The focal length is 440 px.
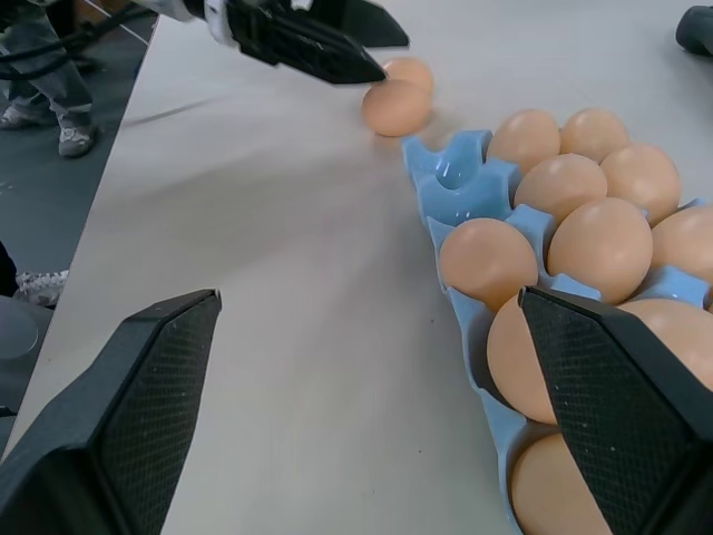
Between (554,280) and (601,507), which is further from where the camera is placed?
(554,280)

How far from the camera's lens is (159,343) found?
70 mm

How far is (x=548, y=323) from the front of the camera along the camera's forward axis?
0.092 meters

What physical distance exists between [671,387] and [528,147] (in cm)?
22.2

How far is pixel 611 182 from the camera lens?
23.3cm

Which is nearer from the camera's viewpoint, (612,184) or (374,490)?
(374,490)

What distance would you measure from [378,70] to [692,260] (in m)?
0.203

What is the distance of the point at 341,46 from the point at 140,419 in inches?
10.15

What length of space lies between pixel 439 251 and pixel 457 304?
0.030m

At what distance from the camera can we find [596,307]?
0.082 metres

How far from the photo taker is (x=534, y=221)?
0.691 ft

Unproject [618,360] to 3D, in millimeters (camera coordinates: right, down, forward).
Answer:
(42, 15, 68)

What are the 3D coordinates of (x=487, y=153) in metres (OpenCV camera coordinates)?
(0.086, -0.068, 0.272)

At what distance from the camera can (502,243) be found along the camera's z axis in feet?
0.613

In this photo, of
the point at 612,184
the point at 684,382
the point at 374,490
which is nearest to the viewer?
the point at 684,382

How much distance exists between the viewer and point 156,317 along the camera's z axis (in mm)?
77

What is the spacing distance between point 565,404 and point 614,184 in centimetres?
19.1

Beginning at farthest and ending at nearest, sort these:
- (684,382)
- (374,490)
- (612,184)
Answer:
1. (612,184)
2. (374,490)
3. (684,382)

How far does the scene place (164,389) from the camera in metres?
0.071

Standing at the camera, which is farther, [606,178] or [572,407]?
[606,178]

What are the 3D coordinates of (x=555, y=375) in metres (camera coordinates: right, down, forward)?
(0.042, 0.023, 0.088)

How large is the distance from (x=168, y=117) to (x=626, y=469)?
16.28 inches

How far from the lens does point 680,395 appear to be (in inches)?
2.37
